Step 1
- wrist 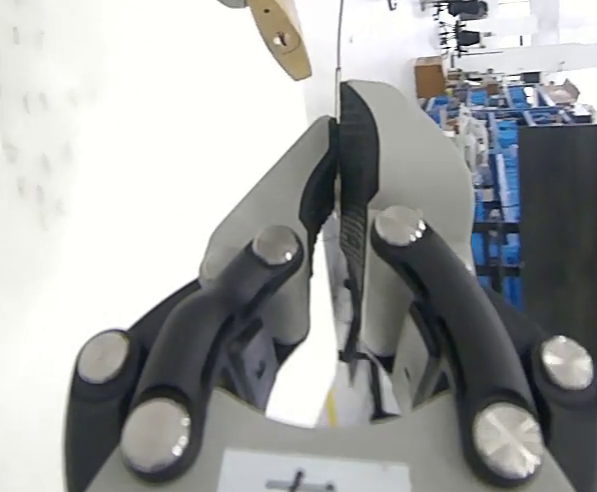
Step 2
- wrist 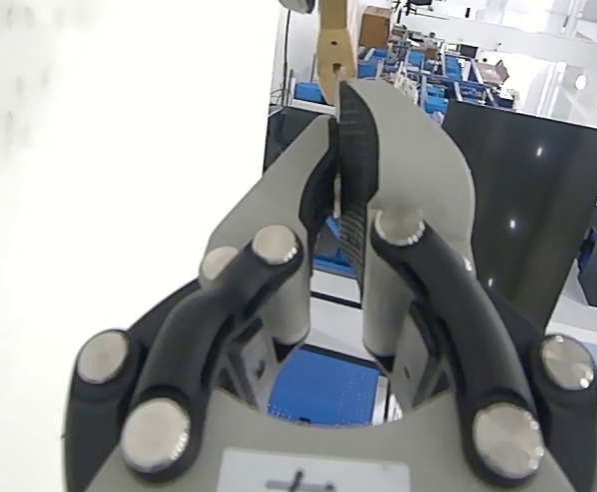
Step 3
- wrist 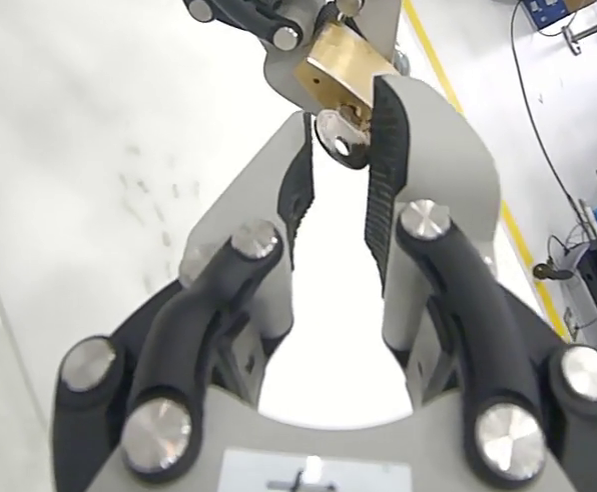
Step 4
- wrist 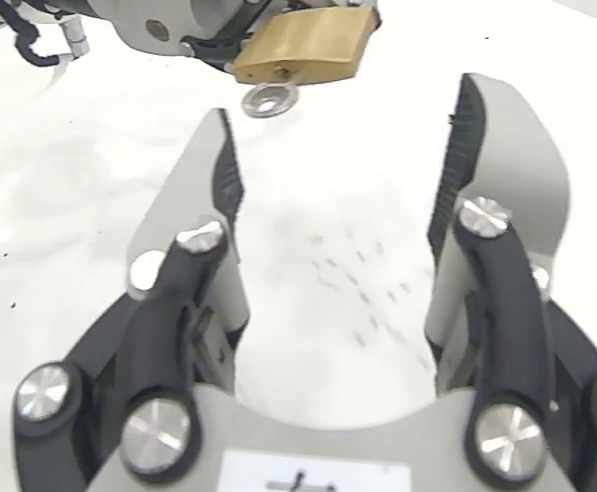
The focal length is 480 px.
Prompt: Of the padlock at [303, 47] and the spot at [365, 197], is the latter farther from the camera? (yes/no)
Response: Yes.

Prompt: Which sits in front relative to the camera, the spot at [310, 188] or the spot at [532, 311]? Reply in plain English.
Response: The spot at [532, 311] is closest.

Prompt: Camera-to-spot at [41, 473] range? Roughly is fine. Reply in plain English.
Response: The camera is 73 mm from the spot at [41, 473].

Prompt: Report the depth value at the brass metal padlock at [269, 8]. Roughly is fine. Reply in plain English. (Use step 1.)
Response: Around 132 mm.

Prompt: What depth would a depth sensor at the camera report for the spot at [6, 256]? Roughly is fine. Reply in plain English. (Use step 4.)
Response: 361 mm.

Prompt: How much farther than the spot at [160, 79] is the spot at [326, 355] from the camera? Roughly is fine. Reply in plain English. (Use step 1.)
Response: It's 360 mm farther away.

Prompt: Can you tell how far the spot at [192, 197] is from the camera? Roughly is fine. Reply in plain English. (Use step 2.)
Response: It's roughly 424 mm from the lens.

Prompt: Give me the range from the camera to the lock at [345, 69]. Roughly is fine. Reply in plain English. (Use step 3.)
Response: Roughly 137 mm from the viewpoint.

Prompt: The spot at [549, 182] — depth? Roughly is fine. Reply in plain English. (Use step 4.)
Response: About 91 mm.

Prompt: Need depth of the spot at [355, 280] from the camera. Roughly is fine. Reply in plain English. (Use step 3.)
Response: I'd estimate 351 mm.

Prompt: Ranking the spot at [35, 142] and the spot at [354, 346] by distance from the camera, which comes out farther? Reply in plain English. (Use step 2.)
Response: The farther one is the spot at [354, 346].

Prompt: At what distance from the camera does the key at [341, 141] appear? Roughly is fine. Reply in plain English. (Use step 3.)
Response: Estimated at 139 mm.

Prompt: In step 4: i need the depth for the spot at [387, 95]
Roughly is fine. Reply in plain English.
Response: 384 mm, roughly.

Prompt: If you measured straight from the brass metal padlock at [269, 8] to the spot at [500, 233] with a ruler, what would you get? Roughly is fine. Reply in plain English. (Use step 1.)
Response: Approximately 2399 mm.

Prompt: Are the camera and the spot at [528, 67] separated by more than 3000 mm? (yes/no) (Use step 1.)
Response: Yes.

